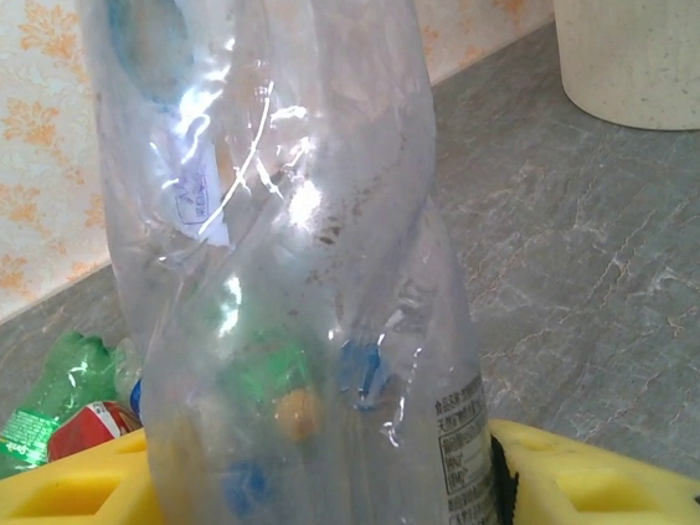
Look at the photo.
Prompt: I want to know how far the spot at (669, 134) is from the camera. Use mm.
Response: 414

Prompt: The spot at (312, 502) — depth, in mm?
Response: 60

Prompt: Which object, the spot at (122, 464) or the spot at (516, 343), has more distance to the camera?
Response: spot at (516, 343)

